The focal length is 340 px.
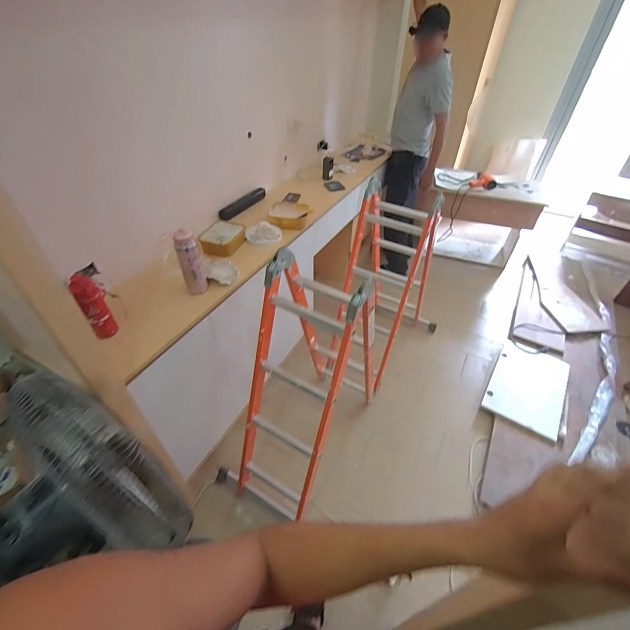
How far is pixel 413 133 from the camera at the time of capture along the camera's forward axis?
2.195m

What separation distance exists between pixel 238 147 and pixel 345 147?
99.4 cm

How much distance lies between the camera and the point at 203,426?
5.448 feet

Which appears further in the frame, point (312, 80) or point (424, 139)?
point (424, 139)

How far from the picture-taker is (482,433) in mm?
1815

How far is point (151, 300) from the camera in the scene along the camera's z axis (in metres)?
1.303

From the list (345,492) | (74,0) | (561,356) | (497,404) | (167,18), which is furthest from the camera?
(561,356)

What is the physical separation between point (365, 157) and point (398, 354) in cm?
138.2

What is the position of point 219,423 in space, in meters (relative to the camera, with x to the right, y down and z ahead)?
(-0.476, 0.542, 1.709)

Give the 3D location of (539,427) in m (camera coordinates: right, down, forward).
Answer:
(1.170, 0.584, 1.784)

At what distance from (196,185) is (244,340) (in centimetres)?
80.9

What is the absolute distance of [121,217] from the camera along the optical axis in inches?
54.35

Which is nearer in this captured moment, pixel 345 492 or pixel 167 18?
pixel 167 18

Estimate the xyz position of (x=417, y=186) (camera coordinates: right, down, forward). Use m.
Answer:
(0.716, -0.894, 2.392)

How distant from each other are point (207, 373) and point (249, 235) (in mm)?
668

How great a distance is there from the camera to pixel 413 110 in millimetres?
2102

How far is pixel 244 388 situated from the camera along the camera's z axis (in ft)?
5.601

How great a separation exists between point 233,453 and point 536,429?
1590 mm

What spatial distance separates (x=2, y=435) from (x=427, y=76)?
2491 millimetres

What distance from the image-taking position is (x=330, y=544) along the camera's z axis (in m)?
0.379

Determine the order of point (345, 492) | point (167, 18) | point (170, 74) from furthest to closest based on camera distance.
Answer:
point (345, 492)
point (170, 74)
point (167, 18)

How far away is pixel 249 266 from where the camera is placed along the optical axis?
4.821 feet
